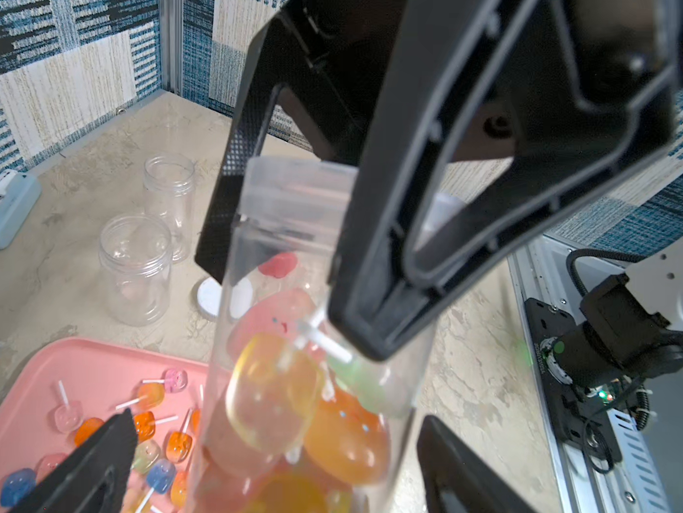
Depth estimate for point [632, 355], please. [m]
Approximately 0.396 m.
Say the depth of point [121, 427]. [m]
Around 0.075 m.
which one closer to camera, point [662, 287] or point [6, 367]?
Point [6, 367] is nearer the lens.
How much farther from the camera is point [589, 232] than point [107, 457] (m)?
It's 0.620 m deeper.
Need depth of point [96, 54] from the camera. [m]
Maybe 0.448 m.
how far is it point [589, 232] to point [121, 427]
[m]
Best guess: 0.787 m.
